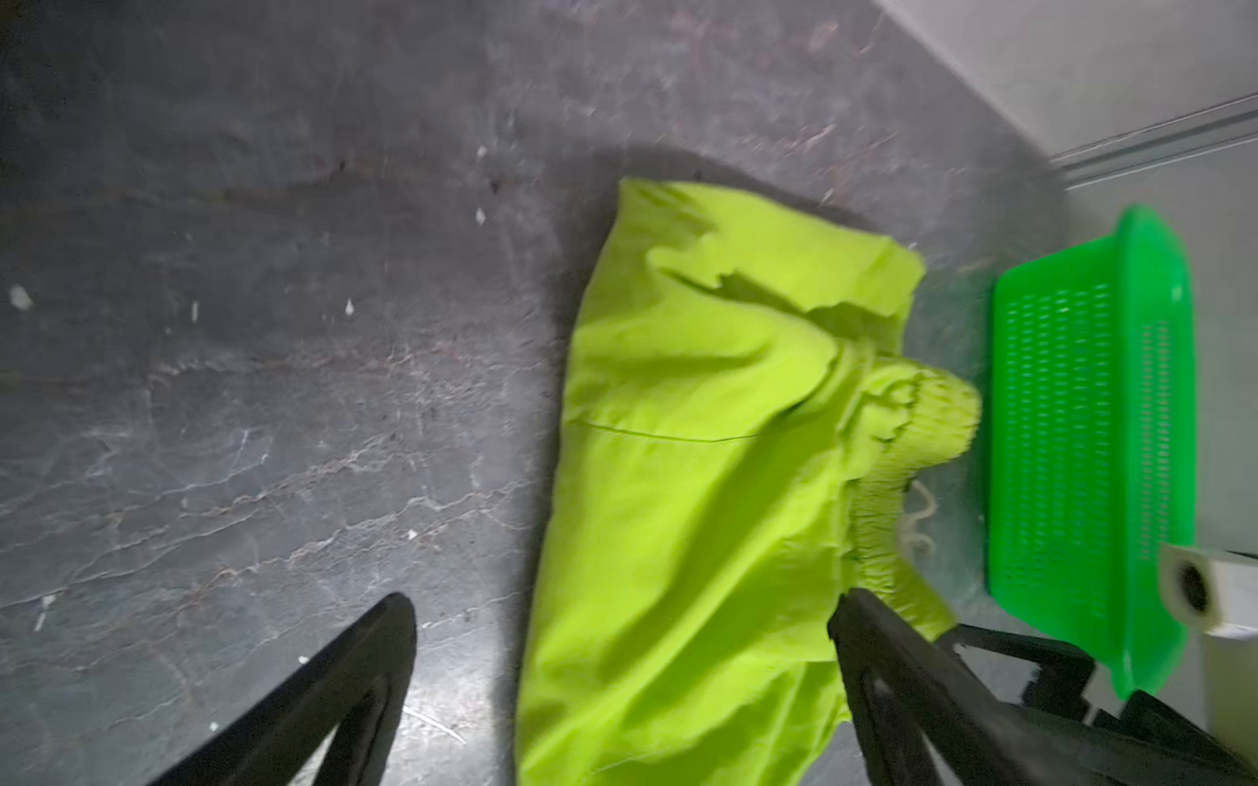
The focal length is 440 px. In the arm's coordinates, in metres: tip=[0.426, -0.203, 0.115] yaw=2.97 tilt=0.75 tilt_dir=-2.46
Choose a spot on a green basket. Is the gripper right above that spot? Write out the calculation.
Green basket: at (1094, 440)
Where the gripper would land: (496, 524)
Error right in the picture ≈ 0.441 m
Error up in the picture ≈ 0.018 m
Picture right, in the arm's axes = (cos(yaw), sin(yaw)) = (cos(2.97), sin(2.97)) = (-0.985, 0.171)
Picture up, in the arm's axes = (-sin(yaw), cos(yaw)) = (-0.171, -0.985)
Move = error right × picture right + error up × picture up = 0.441 × (-0.985, 0.171) + 0.018 × (-0.171, -0.985) = (-0.437, 0.058) m
Goal = tip + move = (0.426, -0.203) + (-0.437, 0.058) = (-0.011, -0.145) m
Length of the move = √((-0.437)² + 0.058²) = 0.441 m
Lined up (within 0.02 m)? 0.441 ≥ 0.02, so no
